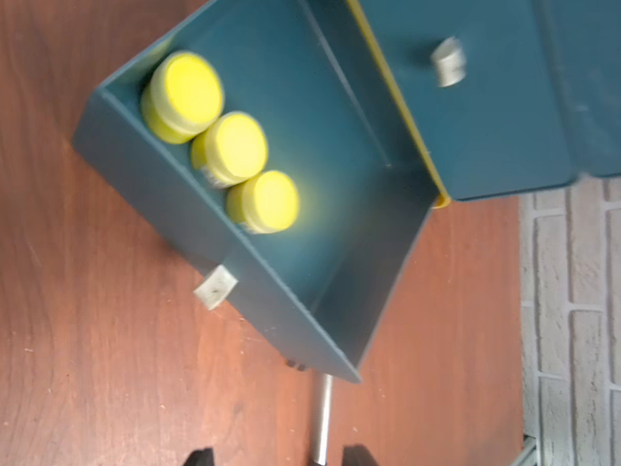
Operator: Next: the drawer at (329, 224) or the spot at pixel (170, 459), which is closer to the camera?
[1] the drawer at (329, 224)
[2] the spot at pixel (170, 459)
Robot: [2]
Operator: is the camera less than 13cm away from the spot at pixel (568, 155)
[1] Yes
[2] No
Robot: [2]
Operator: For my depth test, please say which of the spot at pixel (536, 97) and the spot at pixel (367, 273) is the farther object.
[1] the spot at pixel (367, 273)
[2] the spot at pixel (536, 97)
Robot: [1]
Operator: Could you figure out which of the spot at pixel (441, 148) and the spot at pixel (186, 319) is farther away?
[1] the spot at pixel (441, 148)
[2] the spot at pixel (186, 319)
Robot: [1]
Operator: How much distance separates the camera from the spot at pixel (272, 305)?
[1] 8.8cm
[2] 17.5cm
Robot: [2]
